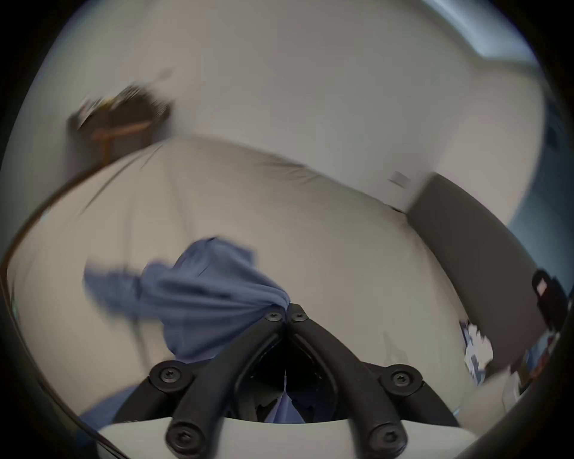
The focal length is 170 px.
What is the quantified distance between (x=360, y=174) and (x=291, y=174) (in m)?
0.594

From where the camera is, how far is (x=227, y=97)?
35.86 inches

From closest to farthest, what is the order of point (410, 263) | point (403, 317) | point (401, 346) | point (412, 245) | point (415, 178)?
point (401, 346) < point (403, 317) < point (410, 263) < point (412, 245) < point (415, 178)

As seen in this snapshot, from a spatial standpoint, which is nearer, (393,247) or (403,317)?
(403,317)

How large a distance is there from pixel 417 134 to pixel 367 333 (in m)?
1.450

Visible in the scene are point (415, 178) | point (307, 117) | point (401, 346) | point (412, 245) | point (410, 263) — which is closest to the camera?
point (401, 346)

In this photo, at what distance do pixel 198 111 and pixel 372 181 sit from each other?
4.829 ft

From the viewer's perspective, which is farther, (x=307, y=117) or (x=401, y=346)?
(x=307, y=117)

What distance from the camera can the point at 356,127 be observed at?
1.006 metres

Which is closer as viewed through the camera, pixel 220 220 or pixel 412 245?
pixel 220 220

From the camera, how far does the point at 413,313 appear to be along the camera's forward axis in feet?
1.407

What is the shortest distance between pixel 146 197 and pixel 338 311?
69.5 centimetres

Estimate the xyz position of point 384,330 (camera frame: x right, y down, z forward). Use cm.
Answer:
(26.2, 27.0, 36.0)

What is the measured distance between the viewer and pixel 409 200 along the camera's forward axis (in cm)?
126.8

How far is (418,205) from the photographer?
1138 millimetres

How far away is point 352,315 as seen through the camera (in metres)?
0.379

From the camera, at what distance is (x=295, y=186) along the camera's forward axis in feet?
2.906

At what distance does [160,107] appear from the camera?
0.875 meters

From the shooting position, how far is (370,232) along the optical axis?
0.766 metres

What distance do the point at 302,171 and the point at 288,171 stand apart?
15.1 centimetres

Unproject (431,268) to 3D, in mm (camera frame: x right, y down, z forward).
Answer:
(790, 209, 699)

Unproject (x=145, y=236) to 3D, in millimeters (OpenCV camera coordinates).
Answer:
(-376, 16, 349)

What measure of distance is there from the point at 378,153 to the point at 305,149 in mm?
566
